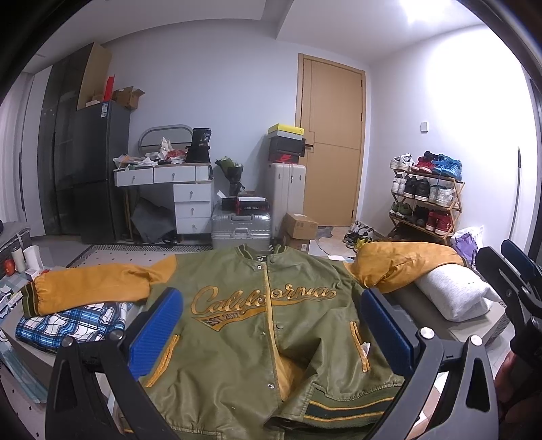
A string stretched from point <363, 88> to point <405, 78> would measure 2.3 feet.
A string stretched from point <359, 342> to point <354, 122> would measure 8.0 feet.
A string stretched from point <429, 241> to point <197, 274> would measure 4.8 feet.
